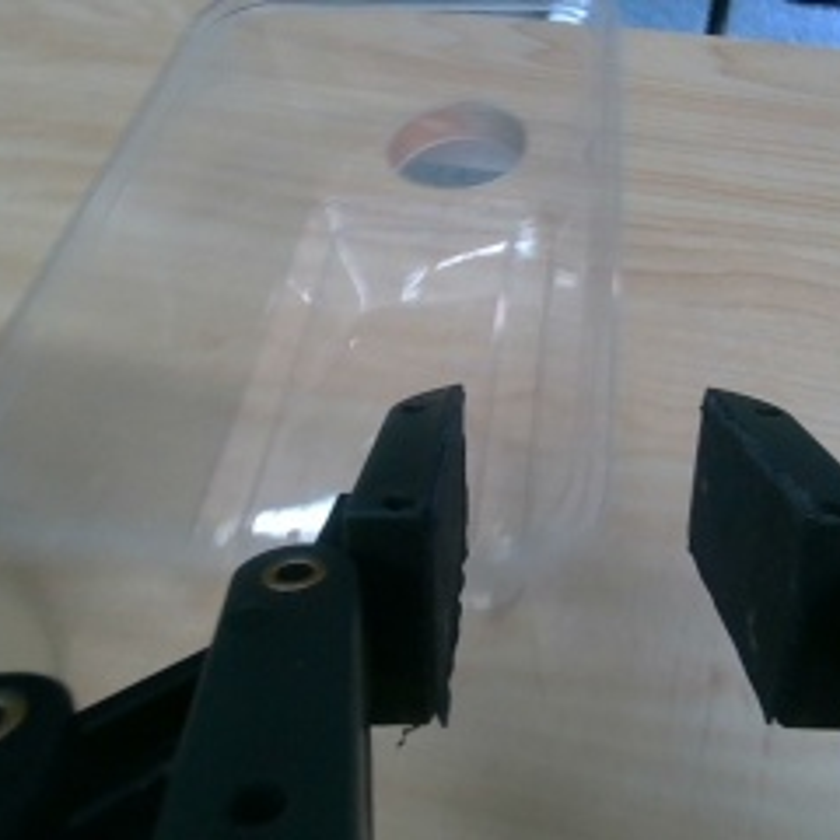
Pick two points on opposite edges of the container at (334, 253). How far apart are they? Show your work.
Actual size ≈ 18.3 cm
Edge pixels: (43, 274), (613, 307)
Apparent size = √((613 − 43)² + (307 − 274)²) = 571 px
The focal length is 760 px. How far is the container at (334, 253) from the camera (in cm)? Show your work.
Distance = focal length × actual size / apparent size = 760 × 18.3 / 571 = 24.4 cm
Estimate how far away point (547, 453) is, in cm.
19.5
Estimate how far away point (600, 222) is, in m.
0.241
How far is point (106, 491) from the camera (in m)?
0.197
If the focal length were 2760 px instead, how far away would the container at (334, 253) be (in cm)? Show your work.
Distance = focal length × actual size / apparent size = 2760 × 18.3 / 571 = 88.5 cm
